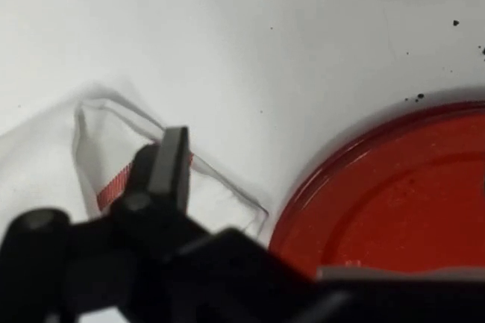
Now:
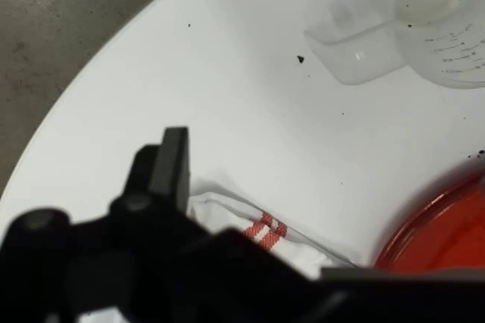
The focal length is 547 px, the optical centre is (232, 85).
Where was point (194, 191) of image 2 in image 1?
[90, 99]
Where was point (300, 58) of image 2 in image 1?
out of view
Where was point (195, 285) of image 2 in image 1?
on the gripper
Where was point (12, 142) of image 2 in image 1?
out of view
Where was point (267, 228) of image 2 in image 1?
hidden
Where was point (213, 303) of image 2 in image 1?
on the gripper
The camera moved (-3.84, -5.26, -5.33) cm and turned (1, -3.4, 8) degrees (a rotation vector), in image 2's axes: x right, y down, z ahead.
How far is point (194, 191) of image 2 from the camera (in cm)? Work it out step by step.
Same point in image 1: (90, 99)
Lens distortion: small
Corrected for the turn = (90, 99) rotated by (-1, 3.4, -8) degrees = (128, 125)
Shift in x = 128 - 194 = -66 px
Pixels from centre = 128 - 232 = -104 px
Depth = (focal length * move right - pixels from centre * move ahead) / shift = (547 * (-3.84) - (-104) * (-5.33)) / (-66) = (-2100.48 - 554.32) / (-66) = -2654.8 / (-66) = 40.2 cm
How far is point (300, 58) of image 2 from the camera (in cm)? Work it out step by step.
Same point in image 1: out of view, so can't triangulate
Depth: about 36.8 cm
